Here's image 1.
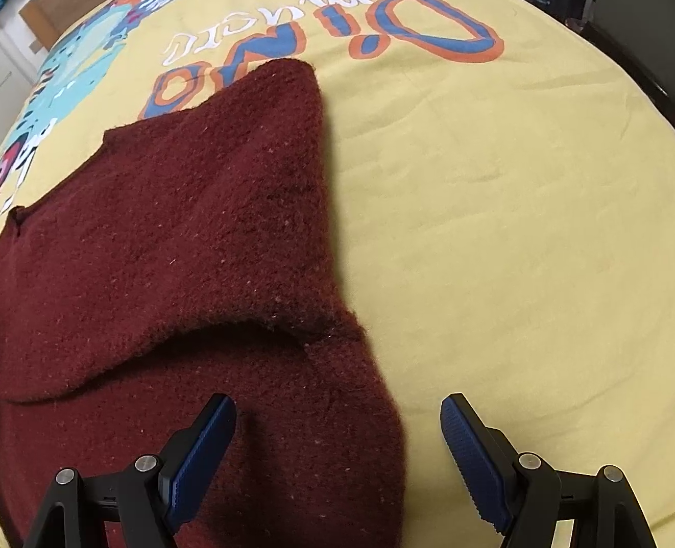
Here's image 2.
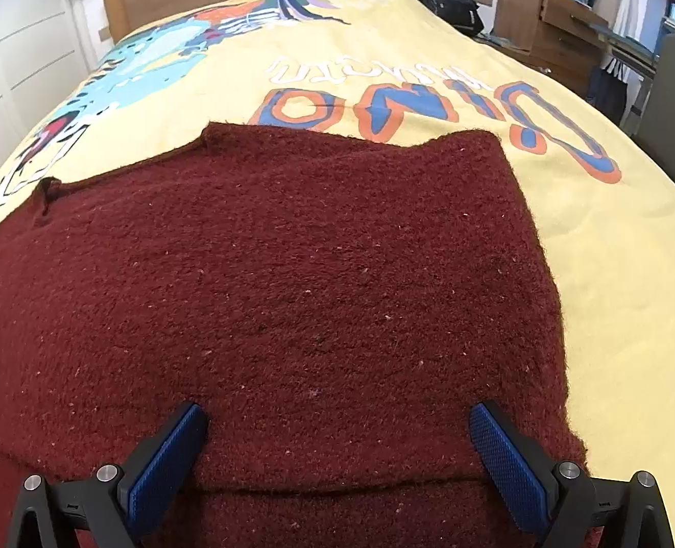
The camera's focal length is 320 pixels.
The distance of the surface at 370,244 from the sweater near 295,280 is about 33 mm.
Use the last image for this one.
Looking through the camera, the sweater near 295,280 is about 121 mm away.
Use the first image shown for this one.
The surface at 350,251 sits 152 mm from the camera.
